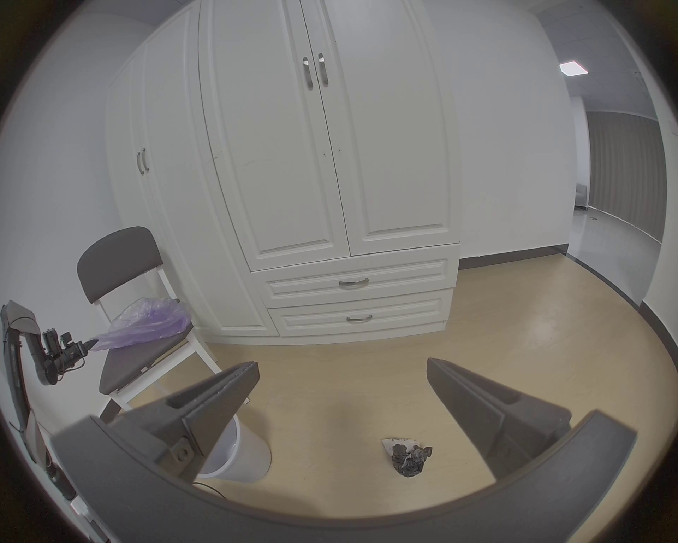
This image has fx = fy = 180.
Q: Let me know whether the surface at <372, 157> is farther from the camera than 30cm.
A: Yes.
Q: Where along the depth axis is the surface at <413, 307>, counting from the camera (centimeters)? Round it. Digits only.
A: 71
Q: Between the surface at <413, 307> and the surface at <249, 129>, how far is it (centimeters)? Round it. Digits only.
A: 87
Q: I want the one farther from the camera, the surface at <351, 320> or the surface at <249, 129>.
A: surface at <351, 320>
Q: Of the surface at <471, 266> and the surface at <418, 234>, which sits deeper in the scene?
A: surface at <471, 266>
Q: What depth would a depth sensor at the camera report for the surface at <409, 256> (centimeters)? Round it. Digits only.
A: 60
Q: Taking depth into account, what's the distance between the surface at <372, 157> and the surface at <471, 266> (centimeters)? Round it. Digits only.
A: 120
